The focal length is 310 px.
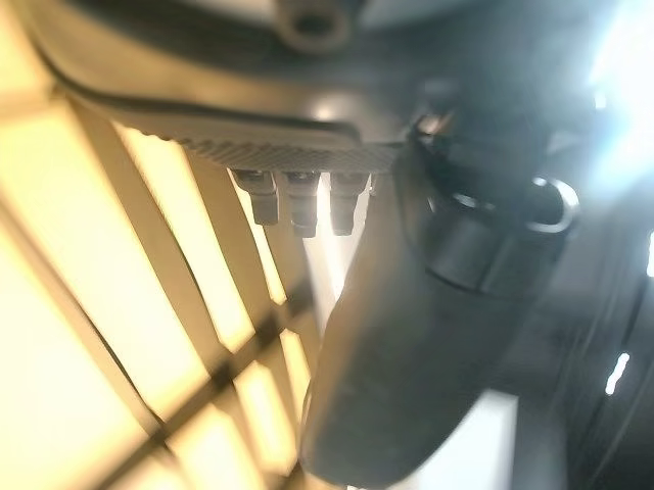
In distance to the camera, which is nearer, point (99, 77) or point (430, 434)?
point (99, 77)

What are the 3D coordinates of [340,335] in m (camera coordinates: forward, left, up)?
(0.075, 0.000, -0.019)

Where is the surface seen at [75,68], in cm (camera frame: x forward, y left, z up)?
(4.3, 3.8, 2.7)

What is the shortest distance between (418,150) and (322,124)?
1.6 cm

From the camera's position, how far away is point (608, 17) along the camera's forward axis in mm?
71

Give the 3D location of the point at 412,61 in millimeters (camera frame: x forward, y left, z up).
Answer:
(43, -10, 27)

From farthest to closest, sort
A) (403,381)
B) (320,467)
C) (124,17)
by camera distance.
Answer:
(320,467) > (403,381) > (124,17)

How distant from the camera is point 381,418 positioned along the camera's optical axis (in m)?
0.081

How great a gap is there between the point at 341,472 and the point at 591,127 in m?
0.326

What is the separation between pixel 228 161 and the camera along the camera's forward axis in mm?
67

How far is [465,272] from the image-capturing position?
53 mm

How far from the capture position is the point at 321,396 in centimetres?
8.6

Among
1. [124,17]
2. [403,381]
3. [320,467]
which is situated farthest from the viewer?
[320,467]

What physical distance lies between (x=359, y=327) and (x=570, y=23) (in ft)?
0.201

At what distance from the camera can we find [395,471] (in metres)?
0.104

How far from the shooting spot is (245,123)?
51mm

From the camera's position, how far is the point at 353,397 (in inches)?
3.09

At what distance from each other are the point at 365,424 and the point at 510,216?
68 mm

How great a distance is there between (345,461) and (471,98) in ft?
0.359

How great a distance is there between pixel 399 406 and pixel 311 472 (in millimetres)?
60

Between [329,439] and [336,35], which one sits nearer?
[336,35]

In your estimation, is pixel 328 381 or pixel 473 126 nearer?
pixel 473 126

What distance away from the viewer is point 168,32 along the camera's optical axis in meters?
0.040
